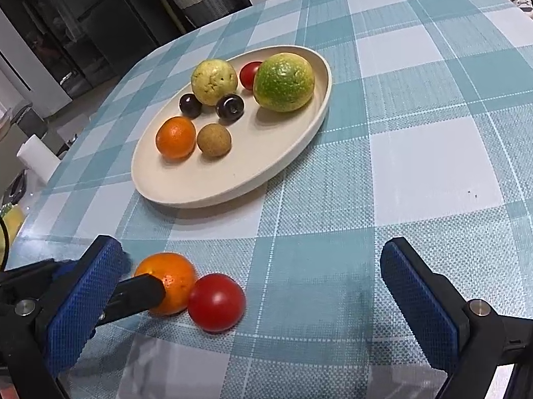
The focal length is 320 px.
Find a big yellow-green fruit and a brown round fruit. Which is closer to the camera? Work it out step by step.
Big yellow-green fruit: at (213, 76), depth ≈ 29.4 cm
Brown round fruit: at (213, 138), depth ≈ 25.0 cm
Comparison: 25.0 < 29.4
Answer: brown round fruit
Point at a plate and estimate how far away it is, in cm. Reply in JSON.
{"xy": [267, 140], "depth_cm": 25.1}
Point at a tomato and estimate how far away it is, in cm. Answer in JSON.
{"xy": [216, 300], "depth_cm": 14.6}
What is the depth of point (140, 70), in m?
0.623
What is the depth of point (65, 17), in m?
2.078
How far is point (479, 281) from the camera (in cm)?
11.1
